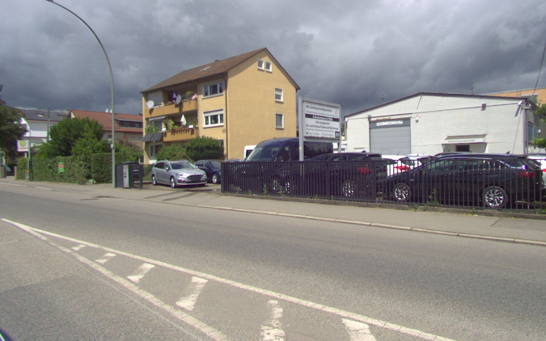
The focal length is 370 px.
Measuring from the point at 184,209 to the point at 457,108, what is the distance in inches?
955

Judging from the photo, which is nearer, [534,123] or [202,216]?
[202,216]

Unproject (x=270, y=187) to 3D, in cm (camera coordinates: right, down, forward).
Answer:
(-7, 62, 1391)

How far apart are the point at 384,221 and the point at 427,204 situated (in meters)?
1.77

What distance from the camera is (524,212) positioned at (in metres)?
8.50

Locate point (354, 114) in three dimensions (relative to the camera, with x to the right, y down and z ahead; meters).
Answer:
(7.74, -5.15, 34.77)

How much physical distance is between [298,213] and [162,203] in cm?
661

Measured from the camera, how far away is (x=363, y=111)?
34103 millimetres

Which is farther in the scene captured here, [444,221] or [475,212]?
[475,212]

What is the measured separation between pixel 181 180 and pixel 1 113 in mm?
39045

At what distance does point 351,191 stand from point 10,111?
60167mm

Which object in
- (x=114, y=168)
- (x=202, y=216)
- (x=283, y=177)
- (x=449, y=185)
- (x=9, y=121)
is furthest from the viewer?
(x=9, y=121)

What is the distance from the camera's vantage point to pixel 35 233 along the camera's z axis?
839 centimetres

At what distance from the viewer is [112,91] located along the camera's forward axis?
72.9 ft

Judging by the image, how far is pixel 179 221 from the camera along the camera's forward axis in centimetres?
988

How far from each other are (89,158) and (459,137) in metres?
27.0

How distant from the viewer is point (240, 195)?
14.9 meters

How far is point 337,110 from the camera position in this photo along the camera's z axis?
15.3m

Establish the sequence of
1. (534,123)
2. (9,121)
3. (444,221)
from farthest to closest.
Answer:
1. (9,121)
2. (534,123)
3. (444,221)

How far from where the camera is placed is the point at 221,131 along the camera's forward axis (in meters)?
34.5

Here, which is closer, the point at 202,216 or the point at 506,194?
the point at 506,194

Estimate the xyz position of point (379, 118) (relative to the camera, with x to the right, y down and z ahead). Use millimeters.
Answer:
(9700, -4555, 33014)

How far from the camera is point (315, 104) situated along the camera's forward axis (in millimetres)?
14166
